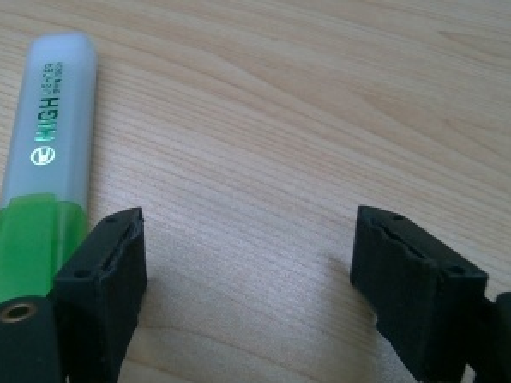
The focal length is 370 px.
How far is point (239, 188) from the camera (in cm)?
12.4
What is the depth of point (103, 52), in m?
0.16
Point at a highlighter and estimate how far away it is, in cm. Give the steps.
Pixel: (40, 227)
Edge pixels: (3, 183), (86, 199)
Apparent size = √((86 − 3)² + (199 − 183)²) = 85 px
Real size ≈ 2.4 cm
Distance = focal length × real size ÷ apparent size = 370 × 2.4 ÷ 85 = 10.4 cm
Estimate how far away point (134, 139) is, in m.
0.14
